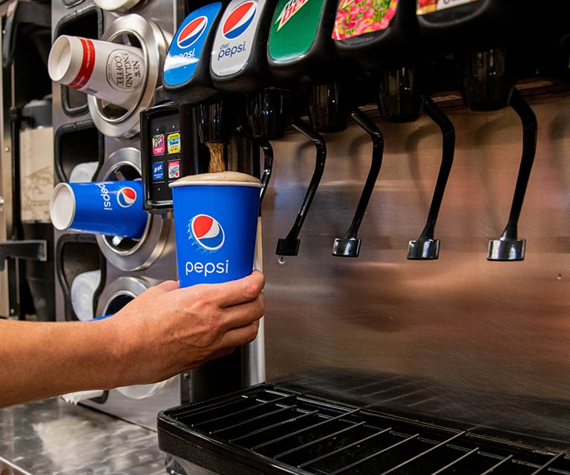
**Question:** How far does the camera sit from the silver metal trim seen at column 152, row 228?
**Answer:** 47 in.

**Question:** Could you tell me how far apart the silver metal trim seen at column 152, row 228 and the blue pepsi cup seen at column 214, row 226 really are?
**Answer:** 15 in.

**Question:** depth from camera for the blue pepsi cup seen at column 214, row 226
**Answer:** 33 in.

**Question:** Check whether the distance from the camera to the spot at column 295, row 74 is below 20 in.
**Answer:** No.

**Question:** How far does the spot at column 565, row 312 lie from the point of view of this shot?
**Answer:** 34 in.

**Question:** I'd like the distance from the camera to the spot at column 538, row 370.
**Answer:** 34 in.

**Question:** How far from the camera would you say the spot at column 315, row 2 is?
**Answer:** 32 in.

